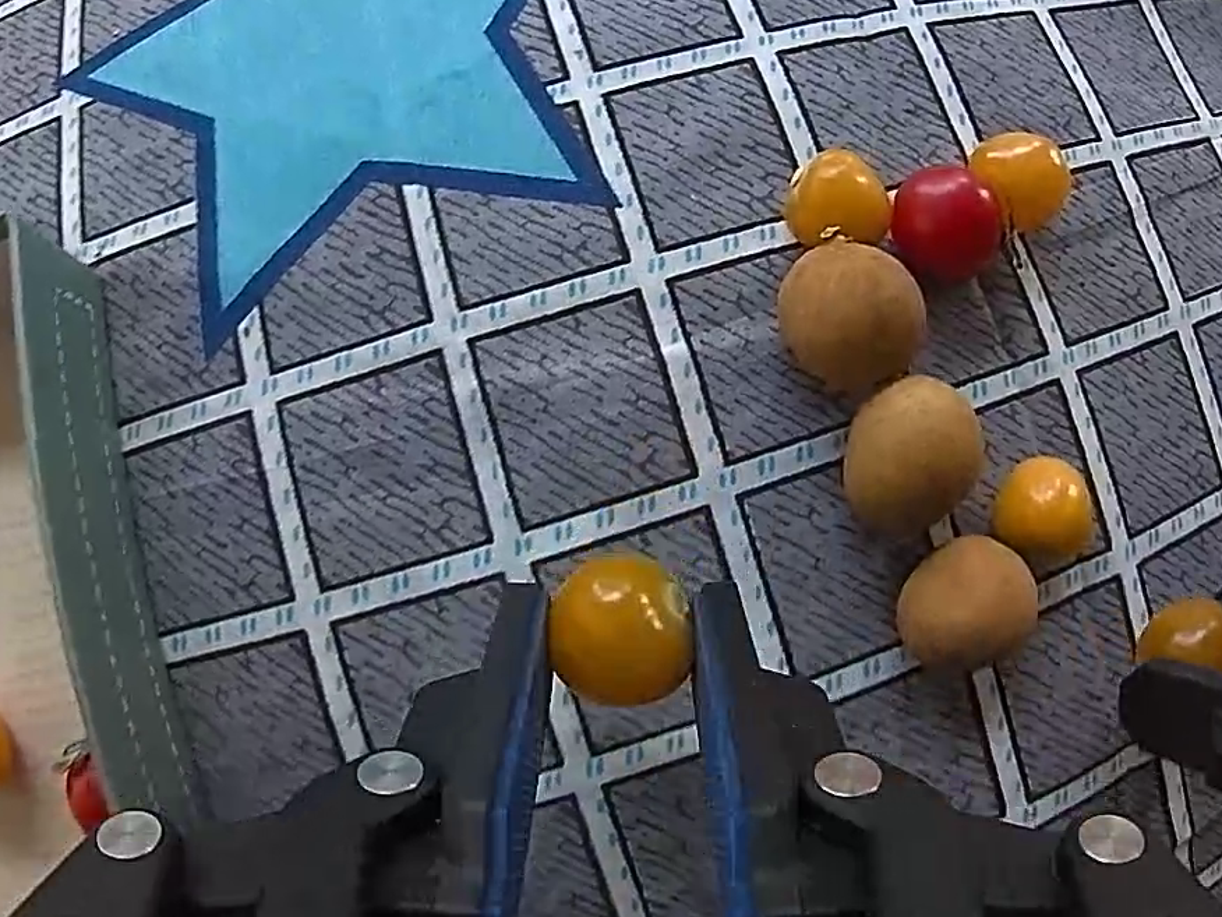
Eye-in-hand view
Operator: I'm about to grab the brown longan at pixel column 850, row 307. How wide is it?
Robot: Around 27 mm
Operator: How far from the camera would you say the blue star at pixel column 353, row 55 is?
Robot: Around 174 mm
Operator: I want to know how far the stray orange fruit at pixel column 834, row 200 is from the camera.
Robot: Around 154 mm
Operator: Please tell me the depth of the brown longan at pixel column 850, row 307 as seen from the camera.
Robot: Around 145 mm
